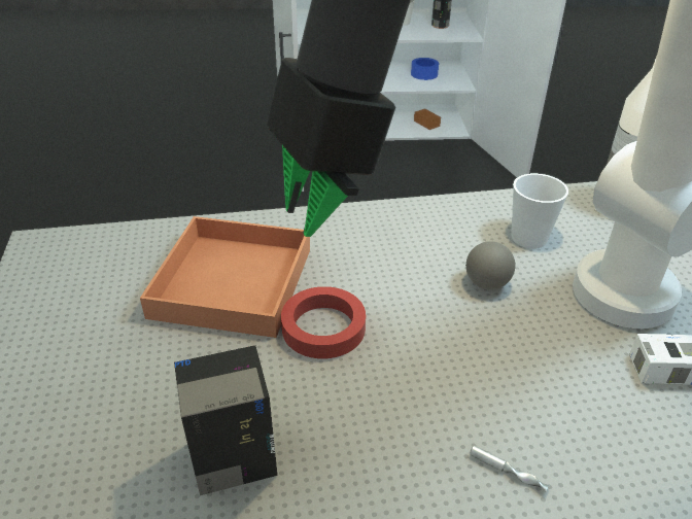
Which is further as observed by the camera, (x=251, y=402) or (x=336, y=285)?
(x=336, y=285)

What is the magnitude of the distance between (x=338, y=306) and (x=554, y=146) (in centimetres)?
188.6

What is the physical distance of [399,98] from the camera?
2.717m

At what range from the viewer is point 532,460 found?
2.230 feet

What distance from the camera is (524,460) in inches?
26.76

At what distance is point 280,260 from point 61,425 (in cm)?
36.2

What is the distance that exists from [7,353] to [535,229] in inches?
28.53

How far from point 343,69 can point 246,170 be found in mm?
1964

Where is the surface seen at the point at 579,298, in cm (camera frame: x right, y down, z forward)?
(31.6, 5.2, 86.8)

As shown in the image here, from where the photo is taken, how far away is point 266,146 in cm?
246.1

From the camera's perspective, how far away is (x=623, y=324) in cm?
83.1

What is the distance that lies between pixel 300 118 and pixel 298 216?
0.611m

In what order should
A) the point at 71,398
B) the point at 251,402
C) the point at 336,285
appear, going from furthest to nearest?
1. the point at 336,285
2. the point at 71,398
3. the point at 251,402

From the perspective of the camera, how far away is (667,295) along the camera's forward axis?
835mm

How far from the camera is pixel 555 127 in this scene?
2609 millimetres

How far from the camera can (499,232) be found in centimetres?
100.1

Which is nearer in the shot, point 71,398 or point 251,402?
point 251,402

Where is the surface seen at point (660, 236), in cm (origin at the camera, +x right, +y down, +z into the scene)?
(36.4, -2.7, 74.2)

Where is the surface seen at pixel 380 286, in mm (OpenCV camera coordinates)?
(48, 38, 898)

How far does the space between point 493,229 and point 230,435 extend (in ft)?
1.865

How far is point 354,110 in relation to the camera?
409 mm

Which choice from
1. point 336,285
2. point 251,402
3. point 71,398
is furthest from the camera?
point 336,285
